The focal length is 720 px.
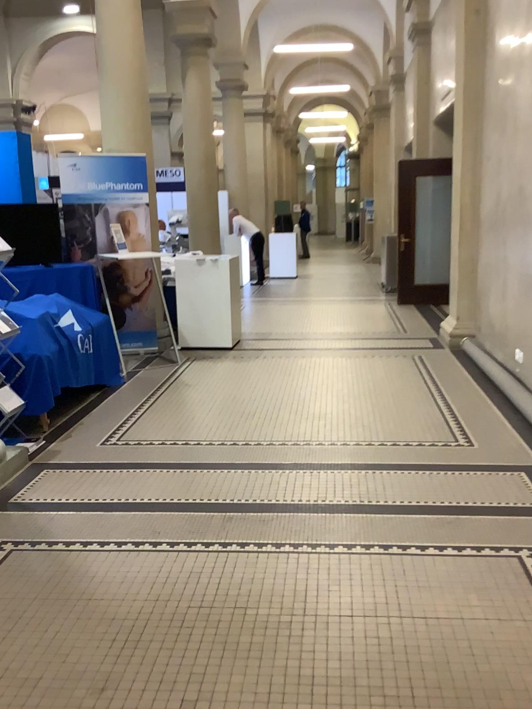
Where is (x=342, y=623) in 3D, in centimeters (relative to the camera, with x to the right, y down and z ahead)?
(27, 96, 255)

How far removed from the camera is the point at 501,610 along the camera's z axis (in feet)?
8.52

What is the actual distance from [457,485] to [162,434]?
194cm

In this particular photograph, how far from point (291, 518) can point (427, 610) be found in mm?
968

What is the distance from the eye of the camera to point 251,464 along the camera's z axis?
4186 mm

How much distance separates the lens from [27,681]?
2314 millimetres

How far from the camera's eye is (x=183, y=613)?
104 inches

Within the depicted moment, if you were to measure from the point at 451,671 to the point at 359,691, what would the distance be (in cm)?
31

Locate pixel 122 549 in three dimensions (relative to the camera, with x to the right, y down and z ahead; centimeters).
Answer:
(-63, 86, 318)

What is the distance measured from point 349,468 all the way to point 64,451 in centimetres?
175

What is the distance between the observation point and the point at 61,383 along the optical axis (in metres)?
5.01

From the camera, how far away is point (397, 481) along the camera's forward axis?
384cm

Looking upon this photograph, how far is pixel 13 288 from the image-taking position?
4721 millimetres

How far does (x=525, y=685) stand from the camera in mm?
2199

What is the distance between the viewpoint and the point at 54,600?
9.08ft

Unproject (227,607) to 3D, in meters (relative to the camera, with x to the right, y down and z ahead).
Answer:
(-0.14, 0.94, 2.69)
